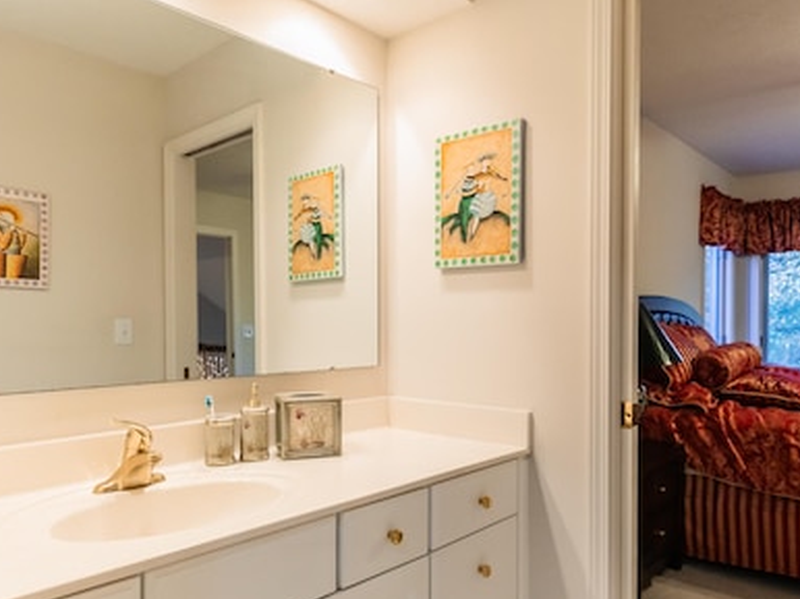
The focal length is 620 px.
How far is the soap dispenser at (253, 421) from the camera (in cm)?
162.0
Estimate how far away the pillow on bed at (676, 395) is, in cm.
308.6
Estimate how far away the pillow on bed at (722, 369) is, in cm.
318.0
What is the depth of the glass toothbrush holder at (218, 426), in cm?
156.0
